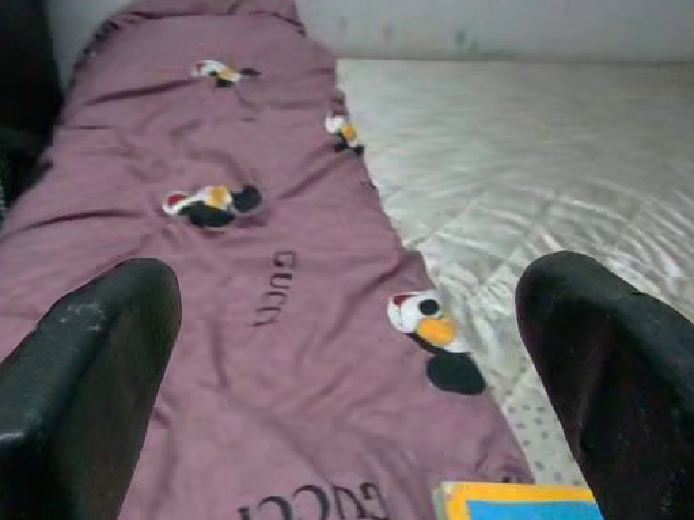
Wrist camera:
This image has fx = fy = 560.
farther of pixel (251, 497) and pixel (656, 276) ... pixel (656, 276)
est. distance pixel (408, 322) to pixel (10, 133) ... 81.7 cm
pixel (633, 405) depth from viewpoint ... 7.2 cm
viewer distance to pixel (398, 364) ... 48.0 cm
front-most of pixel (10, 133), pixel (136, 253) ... pixel (136, 253)
